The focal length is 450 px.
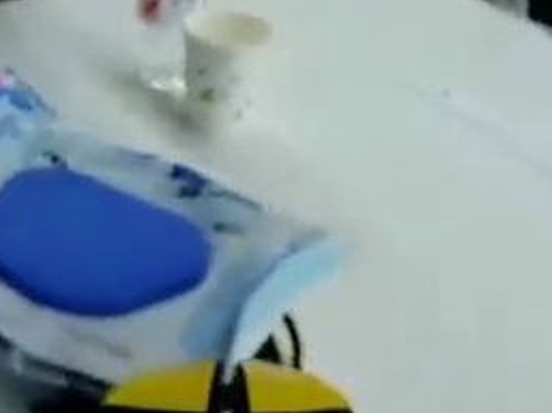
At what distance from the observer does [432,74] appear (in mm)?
512

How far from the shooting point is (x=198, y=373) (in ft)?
0.331

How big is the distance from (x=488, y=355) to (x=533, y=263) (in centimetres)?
10.0

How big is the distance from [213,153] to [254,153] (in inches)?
1.20

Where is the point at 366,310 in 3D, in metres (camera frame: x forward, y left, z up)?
(0.251, -0.052, -0.059)

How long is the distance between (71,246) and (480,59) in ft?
1.991

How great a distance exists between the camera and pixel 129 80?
39.3 cm

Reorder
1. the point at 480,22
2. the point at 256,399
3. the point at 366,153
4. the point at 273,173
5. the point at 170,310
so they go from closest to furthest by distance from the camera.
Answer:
the point at 256,399 → the point at 170,310 → the point at 273,173 → the point at 366,153 → the point at 480,22

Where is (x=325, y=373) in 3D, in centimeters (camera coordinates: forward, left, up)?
(21.8, -2.6, -8.3)

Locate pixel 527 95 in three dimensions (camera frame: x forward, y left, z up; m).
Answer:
(0.523, -0.334, 0.135)

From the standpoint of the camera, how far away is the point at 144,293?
6.11 inches

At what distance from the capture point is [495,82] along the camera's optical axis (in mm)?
530

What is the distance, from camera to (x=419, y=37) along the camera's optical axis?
607mm

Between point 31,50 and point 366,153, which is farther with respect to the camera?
point 31,50

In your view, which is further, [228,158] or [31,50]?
[31,50]

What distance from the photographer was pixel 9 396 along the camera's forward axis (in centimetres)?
17.4

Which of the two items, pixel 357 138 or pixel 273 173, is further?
pixel 357 138

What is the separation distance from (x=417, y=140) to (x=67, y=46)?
37.1 centimetres

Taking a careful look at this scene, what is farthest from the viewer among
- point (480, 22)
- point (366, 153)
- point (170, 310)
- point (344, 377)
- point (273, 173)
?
point (480, 22)

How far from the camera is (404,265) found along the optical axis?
0.280 metres

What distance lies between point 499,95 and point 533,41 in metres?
0.361

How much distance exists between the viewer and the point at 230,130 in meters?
0.351

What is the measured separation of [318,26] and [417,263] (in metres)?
0.393
